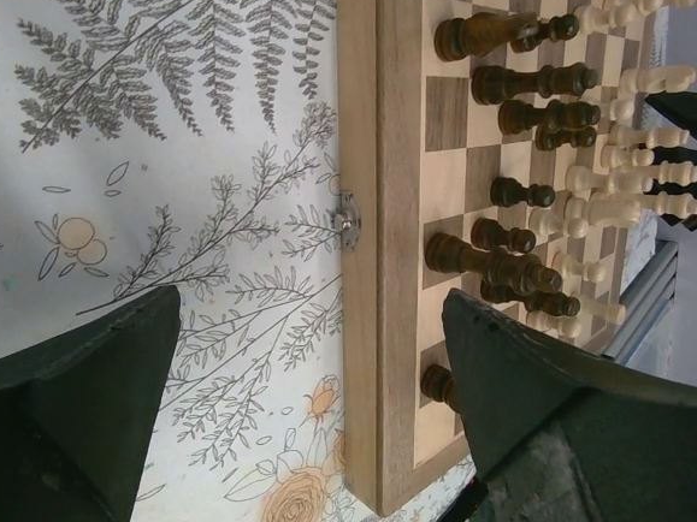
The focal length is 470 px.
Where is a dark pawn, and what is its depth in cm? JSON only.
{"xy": [508, 191], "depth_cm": 22.9}
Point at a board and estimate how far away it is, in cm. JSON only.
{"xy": [425, 149], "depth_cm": 19.3}
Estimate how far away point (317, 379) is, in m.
0.21
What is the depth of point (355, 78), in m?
0.18
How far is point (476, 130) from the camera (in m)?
0.21
